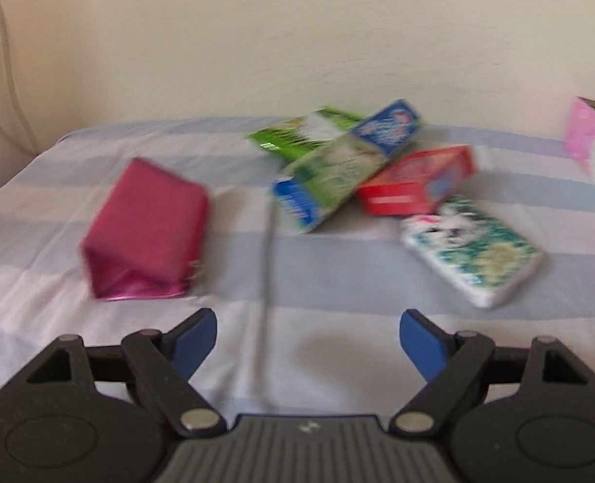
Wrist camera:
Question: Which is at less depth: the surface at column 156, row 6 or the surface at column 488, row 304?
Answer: The surface at column 488, row 304.

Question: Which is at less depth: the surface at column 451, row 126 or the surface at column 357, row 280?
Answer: The surface at column 357, row 280.

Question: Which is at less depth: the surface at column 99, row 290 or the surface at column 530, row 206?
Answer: The surface at column 99, row 290.

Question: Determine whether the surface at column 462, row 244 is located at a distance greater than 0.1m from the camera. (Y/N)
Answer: Y.

